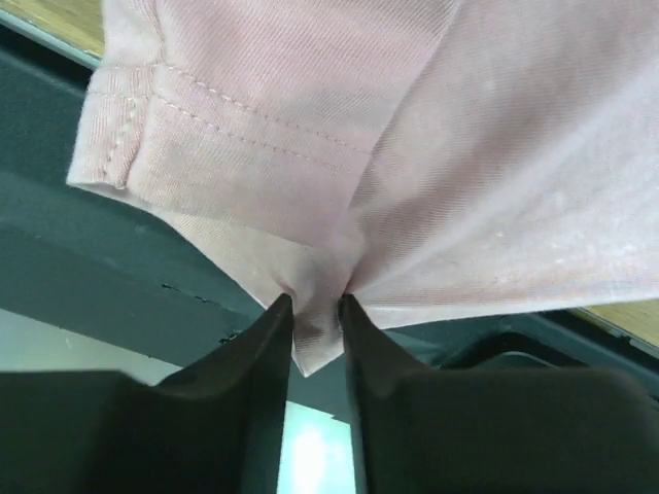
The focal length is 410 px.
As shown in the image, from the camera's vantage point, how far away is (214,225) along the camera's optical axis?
0.125 metres

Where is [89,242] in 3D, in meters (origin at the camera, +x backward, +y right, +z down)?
(-0.135, -0.082, -0.002)

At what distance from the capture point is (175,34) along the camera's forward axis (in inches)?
2.92

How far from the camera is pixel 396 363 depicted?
0.275 ft

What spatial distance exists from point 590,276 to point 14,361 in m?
0.268

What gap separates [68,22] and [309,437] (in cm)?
23.4

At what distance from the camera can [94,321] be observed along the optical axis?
0.172 meters

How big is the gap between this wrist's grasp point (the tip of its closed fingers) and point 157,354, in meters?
0.091

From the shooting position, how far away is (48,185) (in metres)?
0.119

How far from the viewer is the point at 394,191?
4.39 inches

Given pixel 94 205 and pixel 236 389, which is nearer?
pixel 236 389

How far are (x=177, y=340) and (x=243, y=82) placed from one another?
0.133 meters

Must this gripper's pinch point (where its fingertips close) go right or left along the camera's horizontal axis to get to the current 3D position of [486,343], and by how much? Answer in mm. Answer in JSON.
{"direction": "right", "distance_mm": 67}

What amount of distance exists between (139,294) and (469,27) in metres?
0.140

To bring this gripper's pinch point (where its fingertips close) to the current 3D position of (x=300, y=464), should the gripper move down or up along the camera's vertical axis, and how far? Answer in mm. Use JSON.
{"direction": "down", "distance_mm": 134}

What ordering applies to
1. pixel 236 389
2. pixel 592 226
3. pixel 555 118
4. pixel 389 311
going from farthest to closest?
pixel 389 311 > pixel 592 226 > pixel 555 118 > pixel 236 389

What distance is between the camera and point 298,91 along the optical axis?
0.081m

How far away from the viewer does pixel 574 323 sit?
15.0 centimetres

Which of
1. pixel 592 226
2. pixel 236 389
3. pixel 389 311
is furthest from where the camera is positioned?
pixel 389 311

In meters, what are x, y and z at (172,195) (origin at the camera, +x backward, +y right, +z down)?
(-0.081, -0.032, -0.011)

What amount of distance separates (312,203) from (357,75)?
0.098ft

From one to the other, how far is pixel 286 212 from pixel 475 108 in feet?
0.162

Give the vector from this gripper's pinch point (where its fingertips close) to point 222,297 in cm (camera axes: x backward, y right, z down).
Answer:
(-0.2, -3.5, -0.1)

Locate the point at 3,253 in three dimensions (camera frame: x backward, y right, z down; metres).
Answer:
(-0.144, -0.119, 0.002)

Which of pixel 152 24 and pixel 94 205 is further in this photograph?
pixel 94 205

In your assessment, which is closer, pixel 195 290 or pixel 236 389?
pixel 236 389

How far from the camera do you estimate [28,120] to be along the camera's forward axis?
0.103m
